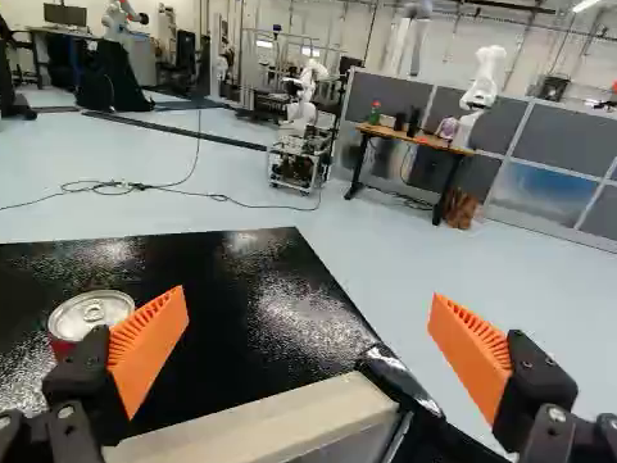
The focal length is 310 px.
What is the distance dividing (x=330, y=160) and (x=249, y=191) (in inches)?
40.61

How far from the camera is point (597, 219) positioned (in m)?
2.891

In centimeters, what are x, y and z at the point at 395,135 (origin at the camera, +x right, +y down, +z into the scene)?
(80.1, -87.3, 279.3)

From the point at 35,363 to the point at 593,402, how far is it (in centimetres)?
199.1

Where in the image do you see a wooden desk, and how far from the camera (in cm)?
[413, 141], 271.6 cm

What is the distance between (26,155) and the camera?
2.767m

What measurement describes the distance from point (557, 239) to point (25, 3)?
8.505 meters

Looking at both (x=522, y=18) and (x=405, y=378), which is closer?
(x=405, y=378)

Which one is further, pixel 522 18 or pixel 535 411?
pixel 522 18

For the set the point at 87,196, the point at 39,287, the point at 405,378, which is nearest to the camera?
the point at 405,378

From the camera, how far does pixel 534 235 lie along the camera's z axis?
10.211 ft

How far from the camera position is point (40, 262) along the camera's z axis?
1.436 feet

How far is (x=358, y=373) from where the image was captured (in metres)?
0.344

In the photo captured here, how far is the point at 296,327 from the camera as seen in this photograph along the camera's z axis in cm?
39.6

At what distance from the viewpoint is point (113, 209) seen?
2168 mm

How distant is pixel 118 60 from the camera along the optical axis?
462.1 cm

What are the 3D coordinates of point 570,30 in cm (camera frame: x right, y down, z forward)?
(536.0, -412.7, 608.2)

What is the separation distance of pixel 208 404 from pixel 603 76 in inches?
362.07
